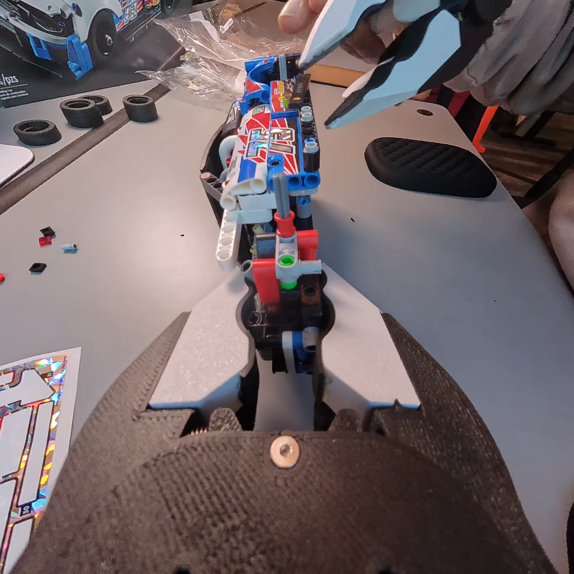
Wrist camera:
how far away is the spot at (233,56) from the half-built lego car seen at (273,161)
47.6 centimetres
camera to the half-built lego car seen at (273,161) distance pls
11.2 centimetres
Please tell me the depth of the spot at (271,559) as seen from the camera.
3.8 centimetres
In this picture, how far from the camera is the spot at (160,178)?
28.9 centimetres
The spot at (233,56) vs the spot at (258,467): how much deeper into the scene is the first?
37.7 centimetres
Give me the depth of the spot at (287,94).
14.3 centimetres
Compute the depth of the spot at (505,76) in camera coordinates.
23.2 centimetres
